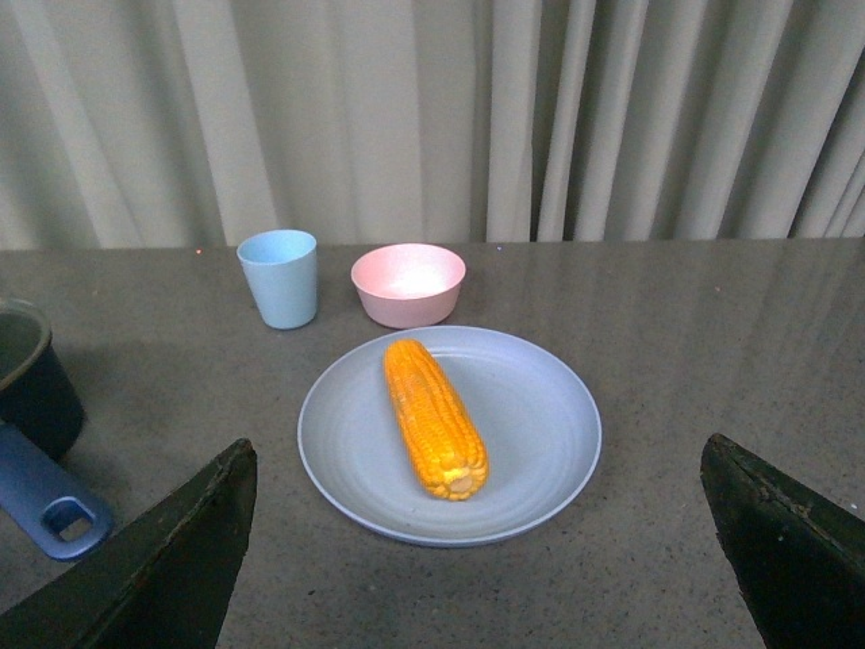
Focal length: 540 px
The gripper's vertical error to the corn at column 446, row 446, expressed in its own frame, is 17 cm down.
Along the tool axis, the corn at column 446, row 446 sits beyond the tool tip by 19 cm.
